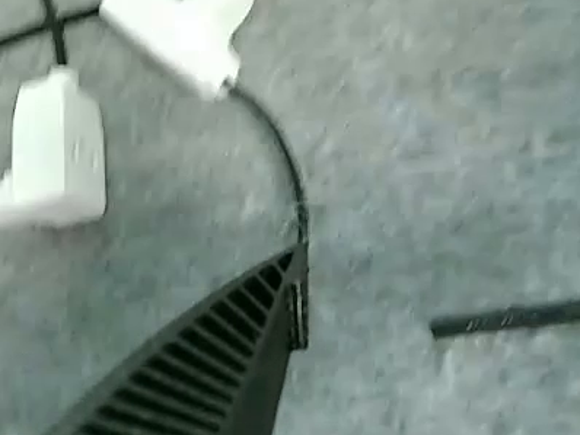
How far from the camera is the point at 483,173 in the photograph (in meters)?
0.201

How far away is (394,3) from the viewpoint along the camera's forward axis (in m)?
0.227

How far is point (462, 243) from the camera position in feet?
0.651

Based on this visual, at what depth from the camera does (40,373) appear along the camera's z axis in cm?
23.9

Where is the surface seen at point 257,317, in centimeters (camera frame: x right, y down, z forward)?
(-0.6, 1.7, 11.7)

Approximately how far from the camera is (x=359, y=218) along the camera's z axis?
21.2 cm

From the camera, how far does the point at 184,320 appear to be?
109 mm

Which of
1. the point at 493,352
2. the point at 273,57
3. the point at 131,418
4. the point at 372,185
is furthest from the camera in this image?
the point at 273,57

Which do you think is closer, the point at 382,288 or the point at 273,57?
the point at 382,288

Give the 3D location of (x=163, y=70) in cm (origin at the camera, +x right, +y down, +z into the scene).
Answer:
(-4.8, -5.7, 25.4)

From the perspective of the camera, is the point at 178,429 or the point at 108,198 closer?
the point at 178,429

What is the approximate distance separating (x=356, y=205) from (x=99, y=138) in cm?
10.3

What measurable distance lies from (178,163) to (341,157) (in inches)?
2.43

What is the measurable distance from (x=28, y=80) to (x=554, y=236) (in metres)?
0.213

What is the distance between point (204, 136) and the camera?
9.47 inches

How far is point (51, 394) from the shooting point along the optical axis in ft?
0.773

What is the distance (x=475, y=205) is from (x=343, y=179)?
0.044 m

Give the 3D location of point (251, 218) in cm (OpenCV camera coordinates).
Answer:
(-1.3, 0.0, 22.6)

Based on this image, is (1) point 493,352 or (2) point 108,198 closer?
(1) point 493,352

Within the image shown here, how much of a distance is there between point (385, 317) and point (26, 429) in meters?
0.128

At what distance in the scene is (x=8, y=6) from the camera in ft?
0.960

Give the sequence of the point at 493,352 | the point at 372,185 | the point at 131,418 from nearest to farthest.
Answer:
the point at 131,418 < the point at 493,352 < the point at 372,185

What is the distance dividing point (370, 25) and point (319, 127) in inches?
1.63
